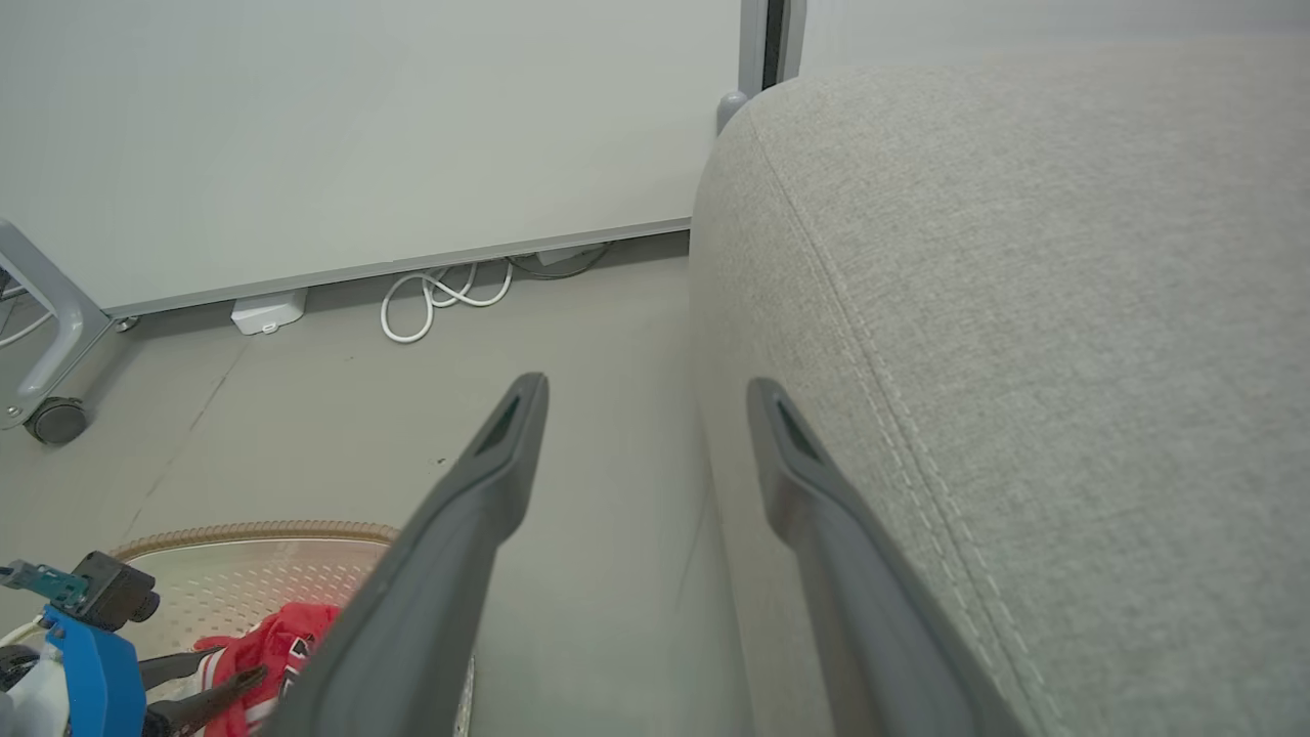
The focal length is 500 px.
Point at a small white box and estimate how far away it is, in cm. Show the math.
Pixel: (270, 310)
Edges: (233, 320), (303, 307)
Apparent size = √((303 - 233)² + (320 - 307)²) = 71 px
Physical size ≈ 9.9 cm
Distance = focal length · physical size / apparent size = 500 · 9.9 / 71 = 69.7 cm
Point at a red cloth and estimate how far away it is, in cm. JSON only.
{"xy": [279, 646], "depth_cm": 35.4}
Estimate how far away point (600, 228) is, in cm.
70.1
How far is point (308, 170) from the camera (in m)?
0.592
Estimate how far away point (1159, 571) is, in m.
0.103
